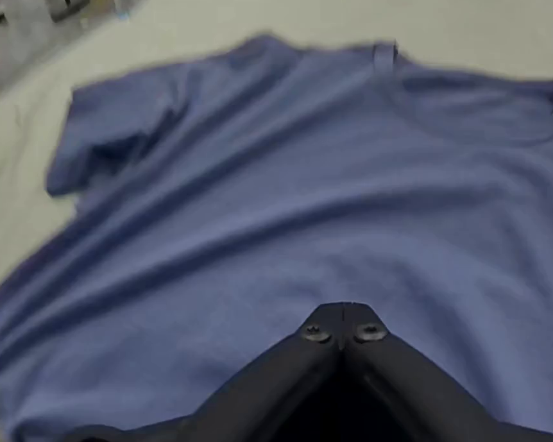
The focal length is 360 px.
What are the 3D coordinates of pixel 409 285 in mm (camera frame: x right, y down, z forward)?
(64, 34, 171)

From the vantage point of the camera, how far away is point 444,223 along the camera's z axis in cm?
18.6

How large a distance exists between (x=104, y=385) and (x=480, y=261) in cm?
20.2

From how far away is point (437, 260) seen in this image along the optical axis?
6.89 inches

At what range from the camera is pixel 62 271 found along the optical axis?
0.203 m

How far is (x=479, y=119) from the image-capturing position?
0.734 feet

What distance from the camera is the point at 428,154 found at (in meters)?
0.215

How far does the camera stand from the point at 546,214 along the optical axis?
17.3 centimetres

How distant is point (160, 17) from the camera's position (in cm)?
41.2

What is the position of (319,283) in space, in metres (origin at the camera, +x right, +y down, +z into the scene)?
(0.021, 0.032, 0.180)

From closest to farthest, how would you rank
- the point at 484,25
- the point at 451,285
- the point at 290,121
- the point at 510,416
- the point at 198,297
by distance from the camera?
the point at 510,416 → the point at 451,285 → the point at 198,297 → the point at 290,121 → the point at 484,25

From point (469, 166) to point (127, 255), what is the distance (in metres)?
0.215

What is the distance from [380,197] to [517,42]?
0.814ft

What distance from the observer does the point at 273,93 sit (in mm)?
274

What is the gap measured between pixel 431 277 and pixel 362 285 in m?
0.035

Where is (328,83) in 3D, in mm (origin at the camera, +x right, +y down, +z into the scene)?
(40, -109, 272)

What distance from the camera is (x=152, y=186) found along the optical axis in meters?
0.233

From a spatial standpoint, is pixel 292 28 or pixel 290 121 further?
pixel 292 28

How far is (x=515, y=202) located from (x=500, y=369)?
100 millimetres

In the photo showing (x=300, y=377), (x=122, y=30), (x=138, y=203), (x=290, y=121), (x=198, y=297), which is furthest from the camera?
(x=122, y=30)

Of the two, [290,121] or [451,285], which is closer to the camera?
[451,285]

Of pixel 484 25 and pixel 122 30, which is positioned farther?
pixel 122 30

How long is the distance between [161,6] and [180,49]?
164mm
